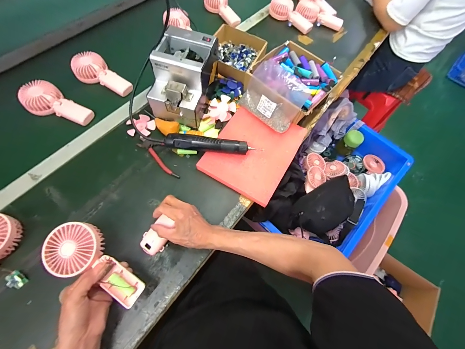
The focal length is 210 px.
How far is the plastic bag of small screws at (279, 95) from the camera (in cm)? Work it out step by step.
Edge pixels: (251, 76), (299, 111)
Physical span ≈ 15.6 cm
Apparent span = √((299 - 251)² + (111 - 76)²) = 59 px
Depth = focal length · physical span / apparent span = 210 · 15.6 / 59 = 55.5 cm
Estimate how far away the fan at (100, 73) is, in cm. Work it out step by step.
Edge pixels: (75, 54), (123, 97)
Physical span ≈ 18.5 cm
Apparent span = √((123 - 75)² + (97 - 54)²) = 64 px
Depth = focal length · physical span / apparent span = 210 · 18.5 / 64 = 60.7 cm
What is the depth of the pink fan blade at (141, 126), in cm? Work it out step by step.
Edge pixels: (126, 124), (155, 124)
Physical span ≈ 7.8 cm
Apparent span = 155 - 126 = 29 px
Depth = focal length · physical span / apparent span = 210 · 7.8 / 29 = 56.5 cm
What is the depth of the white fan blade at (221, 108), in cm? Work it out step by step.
Edge pixels: (208, 108), (236, 108)
Physical span ≈ 8.0 cm
Apparent span = 236 - 208 = 28 px
Depth = focal length · physical span / apparent span = 210 · 8.0 / 28 = 60.0 cm
